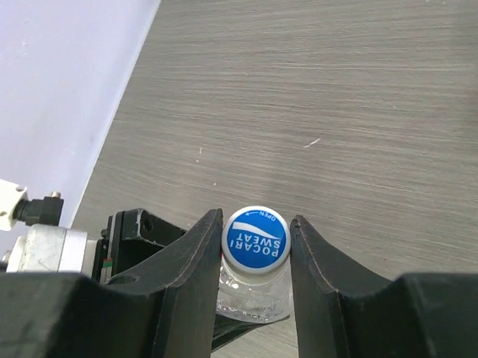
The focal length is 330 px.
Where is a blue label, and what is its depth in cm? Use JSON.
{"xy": [255, 237], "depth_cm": 13.1}
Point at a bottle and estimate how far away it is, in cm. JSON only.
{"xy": [255, 284], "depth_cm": 13.7}
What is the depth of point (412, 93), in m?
0.41
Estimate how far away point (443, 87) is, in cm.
39.4
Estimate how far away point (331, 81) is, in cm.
46.3
